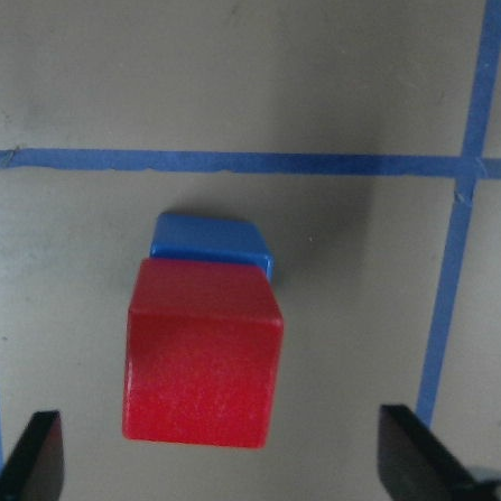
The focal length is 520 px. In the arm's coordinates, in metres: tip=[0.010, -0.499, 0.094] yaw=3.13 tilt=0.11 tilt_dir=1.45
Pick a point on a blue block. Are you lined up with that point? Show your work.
Blue block: at (182, 237)
Going straight down, the gripper lands at: (214, 399)
Error right in the image ≈ -0.009 m
Error up in the image ≈ 0.041 m
Image right, in the arm's axes = (cos(yaw), sin(yaw)) = (cos(3.13), sin(3.13)) = (-1.000, 0.012)
Image up, in the arm's axes = (-sin(yaw), cos(yaw)) = (-0.012, -1.000)
Move = error right · image right + error up · image up = -0.009 · (-1.000, 0.012) + 0.041 · (-0.012, -1.000) = (0.009, -0.041) m
Goal = tip + move = (0.010, -0.499) + (0.009, -0.041) = (0.019, -0.540) m
Length of the move = √(0.009² + (-0.041)²) = 0.042 m
Lined up (within 0.02 m)? 0.042 ≥ 0.02, so no
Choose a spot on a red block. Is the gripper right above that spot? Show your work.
Red block: at (204, 337)
Going straight down, the gripper lands at: (214, 399)
Error right in the image ≈ -0.002 m
Error up in the image ≈ 0.022 m
Image right, in the arm's axes = (cos(yaw), sin(yaw)) = (cos(3.13), sin(3.13)) = (-1.000, 0.012)
Image up, in the arm's axes = (-sin(yaw), cos(yaw)) = (-0.012, -1.000)
Move = error right · image right + error up · image up = -0.002 · (-1.000, 0.012) + 0.022 · (-0.012, -1.000) = (0.002, -0.022) m
Goal = tip + move = (0.010, -0.499) + (0.002, -0.022) = (0.012, -0.521) m
Length of the move = √(0.002² + (-0.022)²) = 0.022 m
Lined up (within 0.02 m)? 0.022 ≥ 0.02, so no
